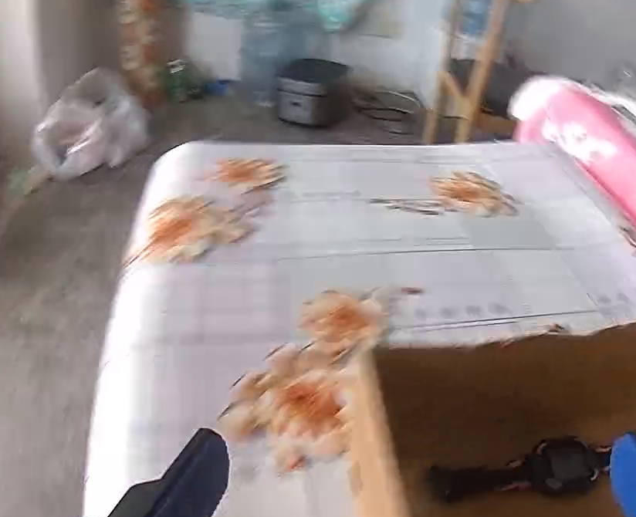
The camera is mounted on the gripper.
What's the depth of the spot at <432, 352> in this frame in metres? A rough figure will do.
0.23 metres
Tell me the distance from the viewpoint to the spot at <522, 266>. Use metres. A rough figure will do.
0.46 metres
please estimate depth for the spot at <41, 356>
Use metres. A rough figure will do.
0.89 metres
